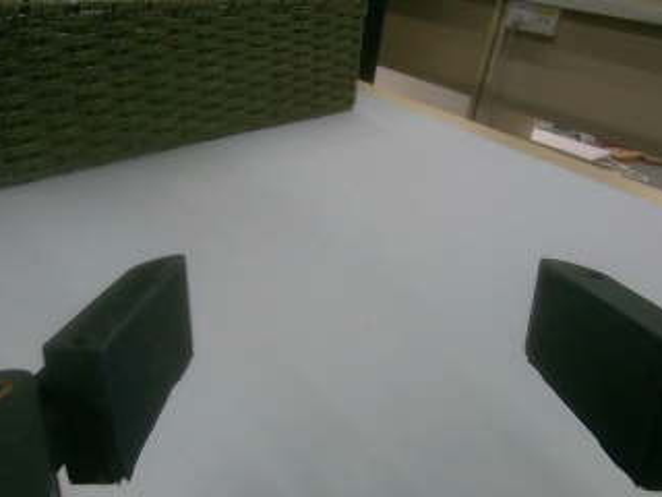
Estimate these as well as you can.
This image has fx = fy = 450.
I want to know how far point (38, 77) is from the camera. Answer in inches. Approx. 12.2 in.
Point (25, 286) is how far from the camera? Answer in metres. Approx. 0.245 m.
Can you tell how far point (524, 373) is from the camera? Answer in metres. Approx. 0.224 m.
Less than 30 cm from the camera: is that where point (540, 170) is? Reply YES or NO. NO.
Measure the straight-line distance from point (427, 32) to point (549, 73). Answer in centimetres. Approx. 53.9 cm.
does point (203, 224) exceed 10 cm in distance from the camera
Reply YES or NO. YES.
